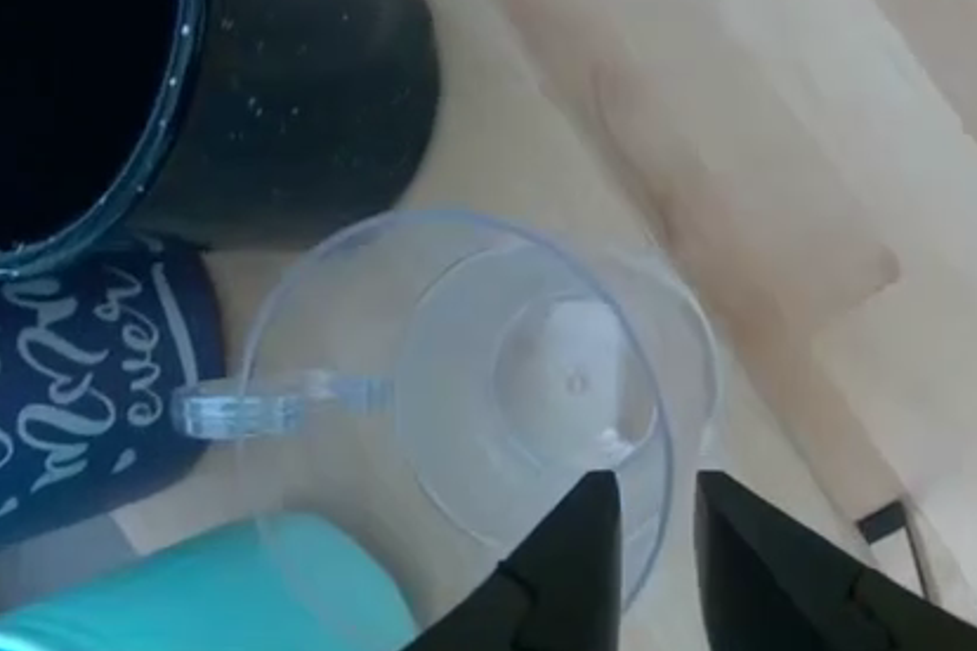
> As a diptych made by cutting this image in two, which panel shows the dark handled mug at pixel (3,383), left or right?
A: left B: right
A
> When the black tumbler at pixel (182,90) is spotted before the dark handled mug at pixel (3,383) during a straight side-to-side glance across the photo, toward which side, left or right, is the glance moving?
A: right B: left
B
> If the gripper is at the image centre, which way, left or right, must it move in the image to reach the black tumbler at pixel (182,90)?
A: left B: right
A
